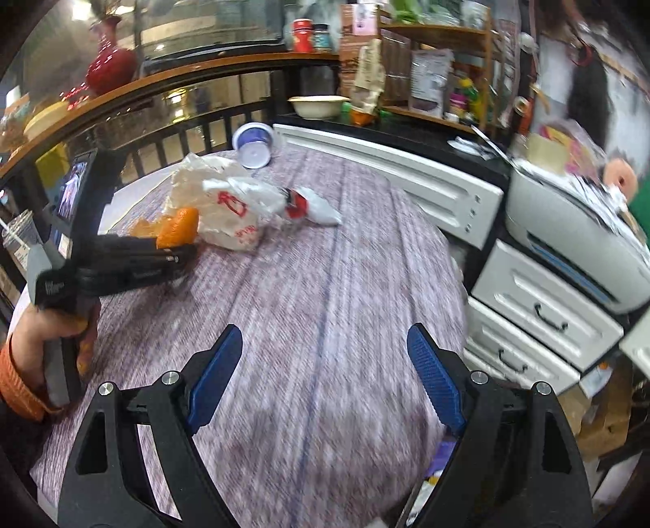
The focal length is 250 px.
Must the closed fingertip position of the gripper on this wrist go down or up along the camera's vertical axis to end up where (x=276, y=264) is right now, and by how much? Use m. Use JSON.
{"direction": "up", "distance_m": 0.036}

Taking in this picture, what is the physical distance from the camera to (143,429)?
0.118 m

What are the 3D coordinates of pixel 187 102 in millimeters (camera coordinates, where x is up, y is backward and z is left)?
(872, -994, 753)

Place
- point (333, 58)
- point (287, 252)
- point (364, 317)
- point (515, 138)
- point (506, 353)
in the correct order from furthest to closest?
point (333, 58) > point (506, 353) > point (515, 138) > point (287, 252) > point (364, 317)

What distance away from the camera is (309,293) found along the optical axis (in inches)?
8.75

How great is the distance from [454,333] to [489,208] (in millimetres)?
362

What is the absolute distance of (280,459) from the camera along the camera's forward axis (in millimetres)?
118

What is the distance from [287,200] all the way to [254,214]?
0.037 metres

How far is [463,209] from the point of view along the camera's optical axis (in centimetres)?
46.4

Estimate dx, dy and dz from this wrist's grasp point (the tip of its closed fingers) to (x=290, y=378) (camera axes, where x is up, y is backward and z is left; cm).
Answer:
(-4.5, -3.4, 2.7)

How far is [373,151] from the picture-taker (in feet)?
1.855

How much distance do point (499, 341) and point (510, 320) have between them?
0.071 metres

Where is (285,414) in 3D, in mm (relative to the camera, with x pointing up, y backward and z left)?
(-100, -143, 27)

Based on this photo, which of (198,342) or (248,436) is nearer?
(248,436)

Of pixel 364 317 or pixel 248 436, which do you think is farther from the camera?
pixel 364 317

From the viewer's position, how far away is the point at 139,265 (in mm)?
144

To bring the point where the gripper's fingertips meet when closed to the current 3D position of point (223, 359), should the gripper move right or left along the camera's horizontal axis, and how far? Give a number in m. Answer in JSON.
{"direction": "left", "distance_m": 0.044}

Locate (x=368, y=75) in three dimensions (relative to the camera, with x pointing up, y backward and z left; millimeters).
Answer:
(490, -509, -109)

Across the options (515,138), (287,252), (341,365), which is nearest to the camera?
(341,365)

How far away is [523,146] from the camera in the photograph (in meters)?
0.346

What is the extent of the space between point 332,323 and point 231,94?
1504 mm

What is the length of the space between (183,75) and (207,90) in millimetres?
688

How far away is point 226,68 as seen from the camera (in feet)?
1.990

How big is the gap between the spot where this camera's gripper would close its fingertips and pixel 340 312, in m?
0.078

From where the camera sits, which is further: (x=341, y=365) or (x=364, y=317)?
(x=364, y=317)

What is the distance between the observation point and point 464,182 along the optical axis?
0.432 meters

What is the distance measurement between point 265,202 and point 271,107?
137.2cm
